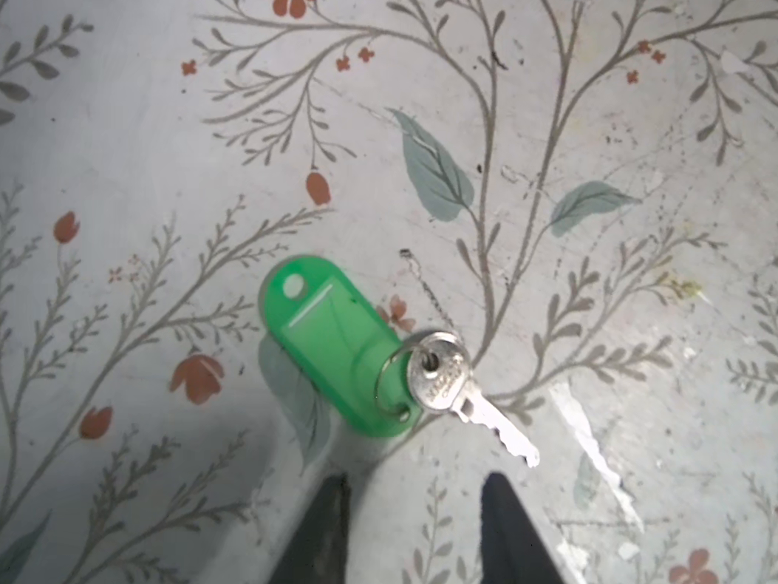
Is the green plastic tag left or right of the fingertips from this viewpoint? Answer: Left.
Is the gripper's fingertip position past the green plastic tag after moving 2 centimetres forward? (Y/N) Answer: N.
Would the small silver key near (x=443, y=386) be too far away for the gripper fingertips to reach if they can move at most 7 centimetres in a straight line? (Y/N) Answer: N.
